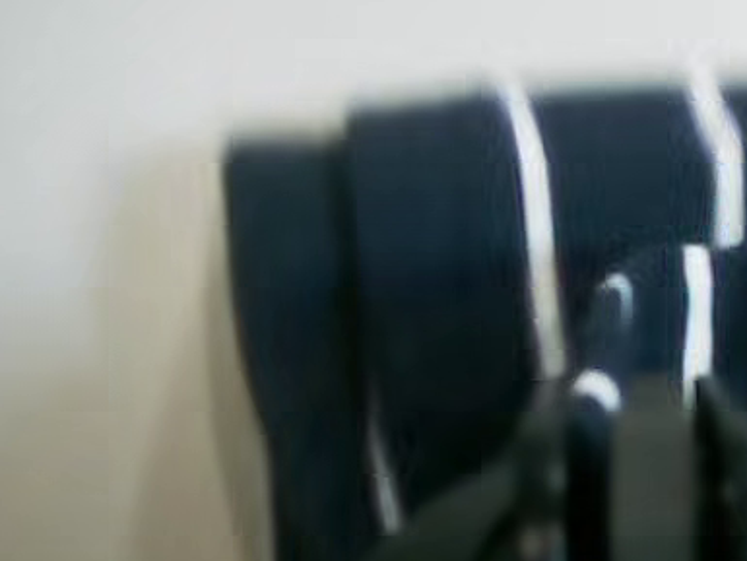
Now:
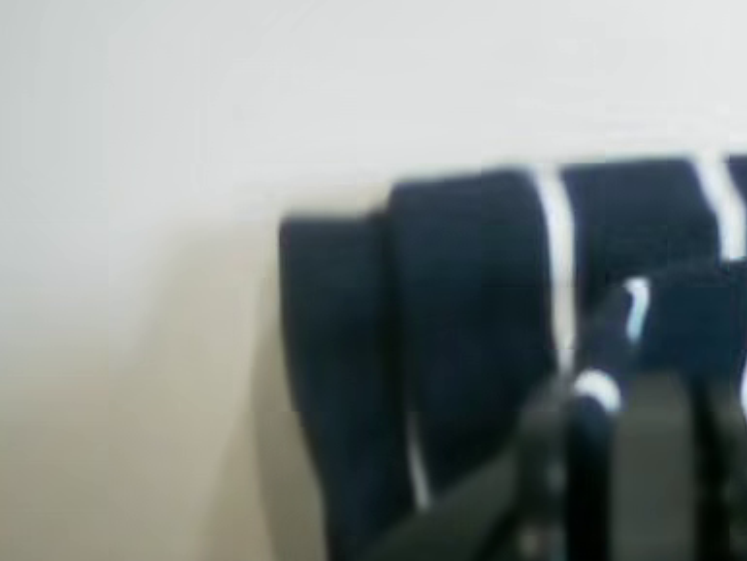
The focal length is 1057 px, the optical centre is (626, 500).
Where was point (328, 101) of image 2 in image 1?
[276, 20]
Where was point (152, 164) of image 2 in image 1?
[89, 88]
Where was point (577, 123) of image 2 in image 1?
[539, 41]
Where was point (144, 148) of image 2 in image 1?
[80, 71]
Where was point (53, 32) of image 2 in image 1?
out of view
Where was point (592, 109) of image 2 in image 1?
[555, 27]
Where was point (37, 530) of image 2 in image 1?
out of view
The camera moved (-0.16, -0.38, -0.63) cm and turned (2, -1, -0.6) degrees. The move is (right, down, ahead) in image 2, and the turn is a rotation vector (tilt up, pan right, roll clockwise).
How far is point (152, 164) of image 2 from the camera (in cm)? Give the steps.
In image 1: (89, 88)
Lens distortion: small
Corrected for the turn = (89, 88) rotated by (-2, 1, 0.6) degrees = (123, 128)
Shift in y = 128 - 164 = -36 px
Pixels from centre = 128 - 500 = -372 px
Depth = (focal length · move down - pixels from centre · move ahead) / shift = (1057 · (-0.38) - (-372) · (-0.63)) / (-36) = (-401.66 - 234.36) / (-36) = -636.02 / (-36) = 17.7 cm
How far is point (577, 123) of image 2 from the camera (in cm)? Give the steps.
In image 1: (539, 41)
Lens distortion: small
Corrected for the turn = (539, 41) rotated by (-2, 1, 0.6) degrees = (563, 84)
Shift in y = 84 - 123 = -39 px
Pixels from centre = 84 - 500 = -416 px
Depth = (focal length · move down - pixels from centre · move ahead) / shift = (1057 · (-0.38) - (-416) · (-0.63)) / (-39) = (-401.66 - 262.08) / (-39) = -663.74 / (-39) = 17.0 cm
